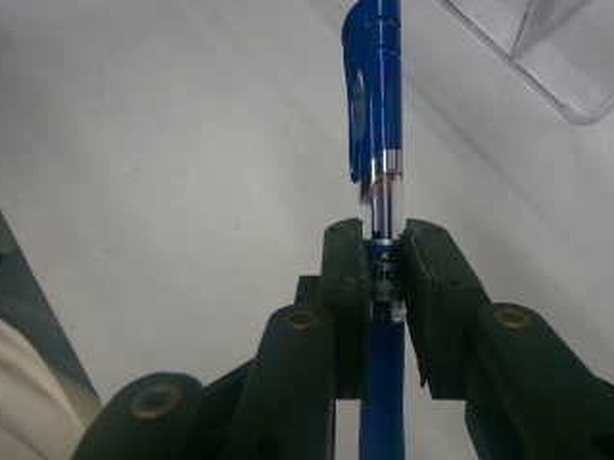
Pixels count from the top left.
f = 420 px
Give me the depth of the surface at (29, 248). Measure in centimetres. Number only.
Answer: 22.0
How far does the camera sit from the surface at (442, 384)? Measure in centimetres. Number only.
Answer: 7.3
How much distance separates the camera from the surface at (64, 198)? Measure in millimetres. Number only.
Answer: 220
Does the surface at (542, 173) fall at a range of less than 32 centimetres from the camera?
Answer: yes
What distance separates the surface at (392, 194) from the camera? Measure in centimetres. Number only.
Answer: 8.8
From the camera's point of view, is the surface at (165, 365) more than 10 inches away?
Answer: no
